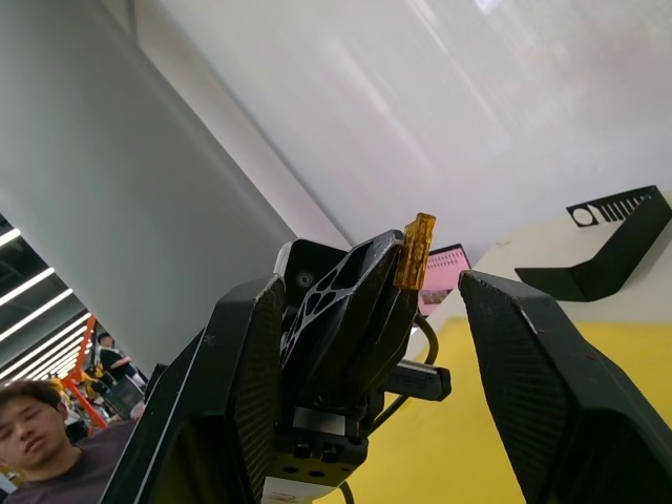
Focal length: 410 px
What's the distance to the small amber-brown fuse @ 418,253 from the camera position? 96 millimetres
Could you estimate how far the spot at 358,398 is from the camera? 125 millimetres
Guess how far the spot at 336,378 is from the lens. 117 millimetres
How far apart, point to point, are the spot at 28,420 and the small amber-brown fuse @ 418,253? 1209 millimetres
